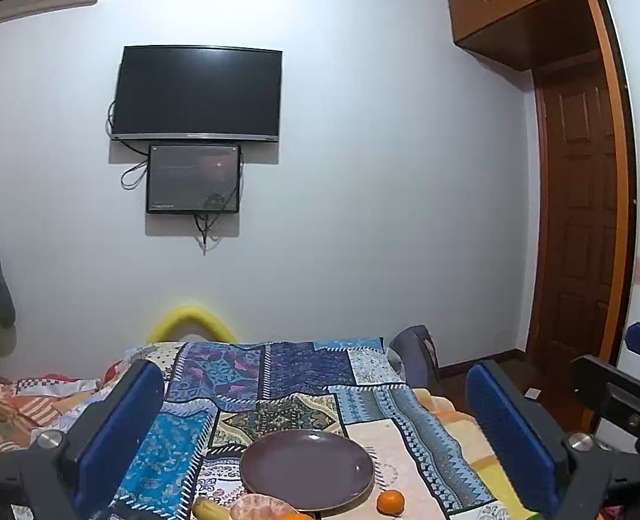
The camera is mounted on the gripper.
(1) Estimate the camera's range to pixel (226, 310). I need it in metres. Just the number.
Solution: 1.58
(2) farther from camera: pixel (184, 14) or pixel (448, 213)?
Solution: pixel (448, 213)
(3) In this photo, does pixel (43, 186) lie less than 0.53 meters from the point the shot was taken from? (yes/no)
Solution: no
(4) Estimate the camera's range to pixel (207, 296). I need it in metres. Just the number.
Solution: 1.54
